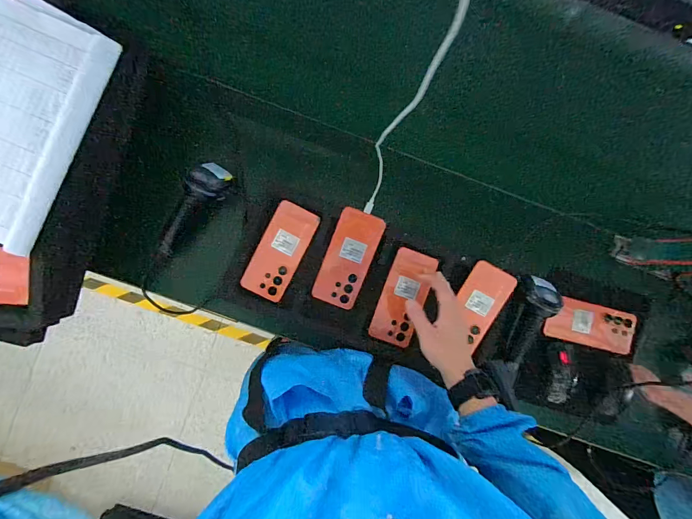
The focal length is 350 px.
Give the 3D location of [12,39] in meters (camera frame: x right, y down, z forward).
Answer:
(-0.419, -0.277, 0.437)

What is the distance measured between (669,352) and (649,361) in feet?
0.11

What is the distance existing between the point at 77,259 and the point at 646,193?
0.90 meters

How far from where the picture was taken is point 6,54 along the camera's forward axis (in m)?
0.44

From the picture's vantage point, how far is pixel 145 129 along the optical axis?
500 mm

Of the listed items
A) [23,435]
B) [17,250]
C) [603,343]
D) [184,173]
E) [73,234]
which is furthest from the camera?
[23,435]

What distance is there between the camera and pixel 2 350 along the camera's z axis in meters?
1.28

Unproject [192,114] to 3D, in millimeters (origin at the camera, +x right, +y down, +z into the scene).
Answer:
(-234, -220, 527)

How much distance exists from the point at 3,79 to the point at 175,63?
20.5cm

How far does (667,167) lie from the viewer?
541mm

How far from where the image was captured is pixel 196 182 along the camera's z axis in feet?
1.83

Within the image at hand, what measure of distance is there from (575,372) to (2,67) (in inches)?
38.20

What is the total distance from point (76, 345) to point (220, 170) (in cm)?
112.9

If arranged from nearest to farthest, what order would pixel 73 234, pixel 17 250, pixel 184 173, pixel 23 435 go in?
pixel 17 250 → pixel 73 234 → pixel 184 173 → pixel 23 435

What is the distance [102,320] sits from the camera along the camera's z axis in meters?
1.26

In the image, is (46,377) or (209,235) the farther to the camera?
(46,377)

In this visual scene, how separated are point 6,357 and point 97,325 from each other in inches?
13.65

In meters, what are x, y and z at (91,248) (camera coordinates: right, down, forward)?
(-0.376, -0.017, 0.514)

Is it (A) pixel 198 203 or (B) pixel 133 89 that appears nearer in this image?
(B) pixel 133 89

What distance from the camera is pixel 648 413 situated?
58.0 cm

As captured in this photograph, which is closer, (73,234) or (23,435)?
(73,234)

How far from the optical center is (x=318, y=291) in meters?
0.60

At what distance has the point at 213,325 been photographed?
1.31 m
